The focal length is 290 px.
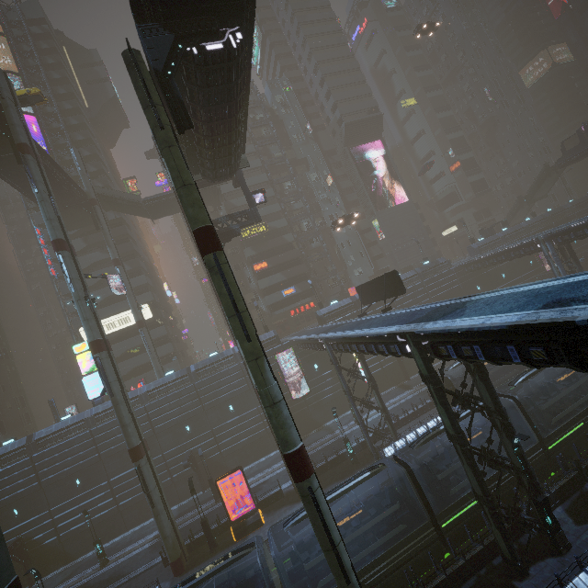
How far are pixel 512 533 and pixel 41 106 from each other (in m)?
76.6

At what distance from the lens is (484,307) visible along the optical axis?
1144cm

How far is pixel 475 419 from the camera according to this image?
80.0 feet

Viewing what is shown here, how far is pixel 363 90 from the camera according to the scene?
5928cm

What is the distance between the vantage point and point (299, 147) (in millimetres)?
59250

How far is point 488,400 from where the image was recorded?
48.4 ft

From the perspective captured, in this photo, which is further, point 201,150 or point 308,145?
point 308,145

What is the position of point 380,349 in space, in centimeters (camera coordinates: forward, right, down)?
(1759, 520, 333)

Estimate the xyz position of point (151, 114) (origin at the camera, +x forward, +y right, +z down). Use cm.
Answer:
(1165, -566, -712)

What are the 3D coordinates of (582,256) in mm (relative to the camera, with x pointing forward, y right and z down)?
(53125, 52212, -6724)

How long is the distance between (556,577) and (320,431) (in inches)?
1080

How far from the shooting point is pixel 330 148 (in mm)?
62438

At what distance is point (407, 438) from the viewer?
26516 millimetres

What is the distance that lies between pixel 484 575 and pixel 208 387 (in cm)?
3021

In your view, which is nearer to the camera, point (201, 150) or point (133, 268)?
point (201, 150)

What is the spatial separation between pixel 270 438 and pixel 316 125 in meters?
60.5

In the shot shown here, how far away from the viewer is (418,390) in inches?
1467

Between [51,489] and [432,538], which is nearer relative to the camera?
[432,538]

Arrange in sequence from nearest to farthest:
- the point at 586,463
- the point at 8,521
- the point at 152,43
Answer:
the point at 152,43 → the point at 586,463 → the point at 8,521

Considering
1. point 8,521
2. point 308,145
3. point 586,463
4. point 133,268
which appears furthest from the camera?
point 308,145

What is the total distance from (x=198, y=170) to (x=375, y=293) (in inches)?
738

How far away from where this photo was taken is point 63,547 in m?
31.4

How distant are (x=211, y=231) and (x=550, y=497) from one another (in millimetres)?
21772
